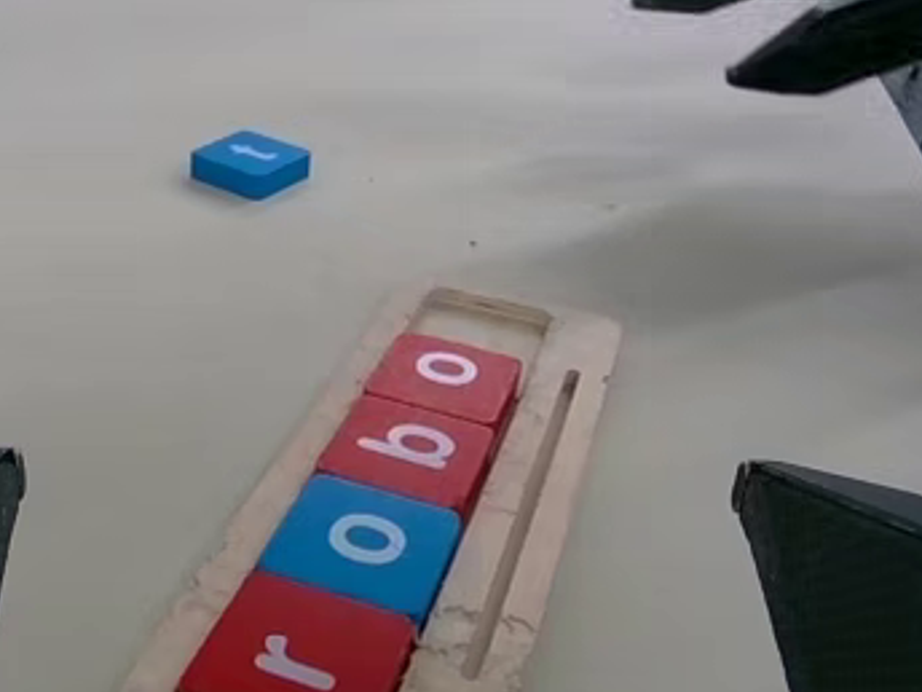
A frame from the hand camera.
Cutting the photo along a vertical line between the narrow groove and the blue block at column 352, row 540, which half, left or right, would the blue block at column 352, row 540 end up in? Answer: left
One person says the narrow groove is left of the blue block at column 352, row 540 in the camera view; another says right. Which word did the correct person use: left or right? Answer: right
